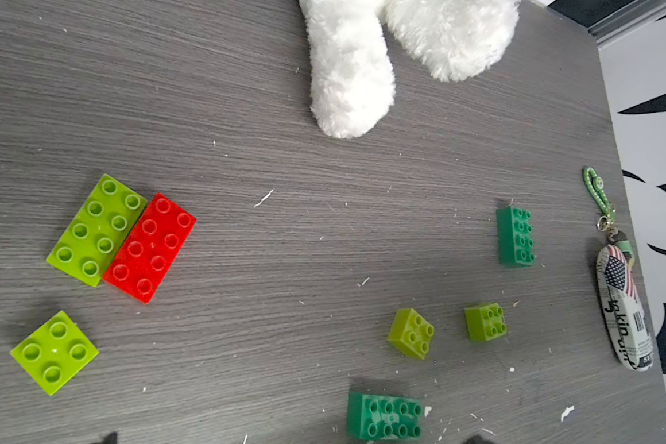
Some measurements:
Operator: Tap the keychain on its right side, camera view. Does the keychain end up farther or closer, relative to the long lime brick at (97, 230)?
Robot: closer
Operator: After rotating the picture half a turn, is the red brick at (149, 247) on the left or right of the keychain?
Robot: right
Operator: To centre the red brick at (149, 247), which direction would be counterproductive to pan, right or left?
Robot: right
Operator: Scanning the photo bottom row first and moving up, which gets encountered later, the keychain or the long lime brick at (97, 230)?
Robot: the long lime brick
